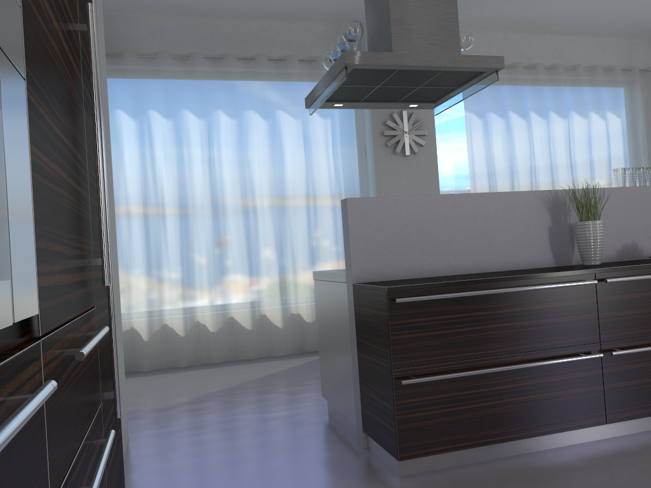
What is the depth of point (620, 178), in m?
3.435
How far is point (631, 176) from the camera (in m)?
3.457
